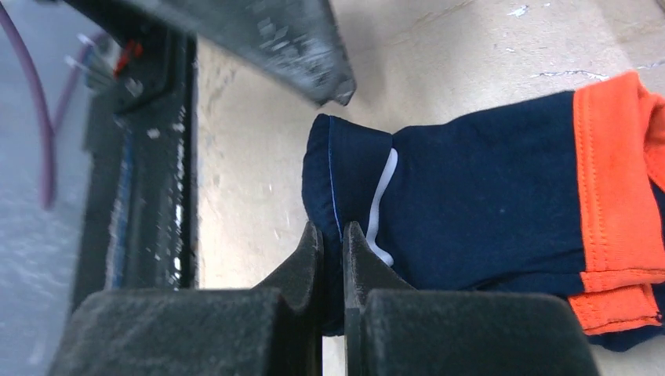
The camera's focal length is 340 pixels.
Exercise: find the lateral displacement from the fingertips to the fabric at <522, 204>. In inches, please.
2.9 inches to the right

